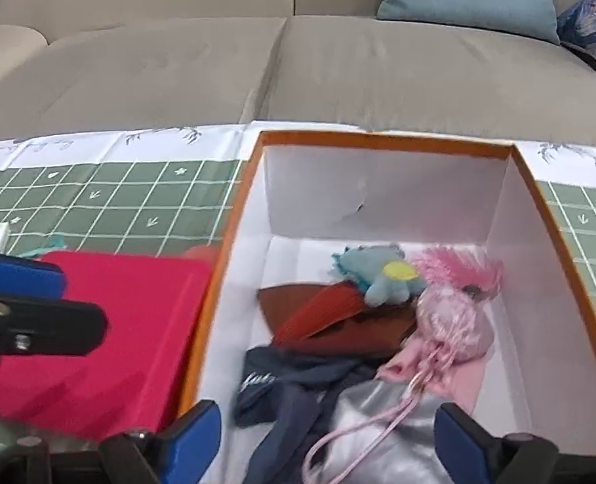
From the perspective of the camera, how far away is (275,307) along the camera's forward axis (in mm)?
382

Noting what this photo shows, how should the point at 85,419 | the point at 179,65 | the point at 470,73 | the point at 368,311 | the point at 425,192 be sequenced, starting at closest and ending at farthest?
the point at 85,419, the point at 368,311, the point at 425,192, the point at 470,73, the point at 179,65

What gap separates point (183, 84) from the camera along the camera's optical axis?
77.8cm

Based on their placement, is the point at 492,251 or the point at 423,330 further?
the point at 492,251

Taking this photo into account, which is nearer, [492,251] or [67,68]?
[492,251]

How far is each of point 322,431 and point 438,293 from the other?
0.13 m

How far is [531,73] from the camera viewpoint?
79.7cm

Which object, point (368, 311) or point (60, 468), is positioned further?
point (368, 311)

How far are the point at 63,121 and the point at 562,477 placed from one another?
0.81 meters

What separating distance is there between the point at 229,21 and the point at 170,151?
60.9 cm

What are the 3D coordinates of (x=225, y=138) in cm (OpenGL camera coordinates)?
(-9.5, 13.5, -62.4)

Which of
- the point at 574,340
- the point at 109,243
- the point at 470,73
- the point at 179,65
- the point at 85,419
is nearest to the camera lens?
the point at 85,419

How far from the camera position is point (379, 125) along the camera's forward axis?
26.07 inches

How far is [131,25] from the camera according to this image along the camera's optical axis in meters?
1.16

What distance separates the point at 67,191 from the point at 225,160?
0.20 m

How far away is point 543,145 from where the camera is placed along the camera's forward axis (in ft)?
2.02

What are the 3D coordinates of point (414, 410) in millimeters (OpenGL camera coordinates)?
(71, -102, -280)

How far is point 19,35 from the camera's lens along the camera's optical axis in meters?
1.16

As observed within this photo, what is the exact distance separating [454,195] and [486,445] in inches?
13.12

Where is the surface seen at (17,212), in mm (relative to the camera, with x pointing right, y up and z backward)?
(-340, 44, -527)

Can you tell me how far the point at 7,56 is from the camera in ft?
3.56

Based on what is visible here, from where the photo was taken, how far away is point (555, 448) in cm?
8.5

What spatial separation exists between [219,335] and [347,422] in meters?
0.09
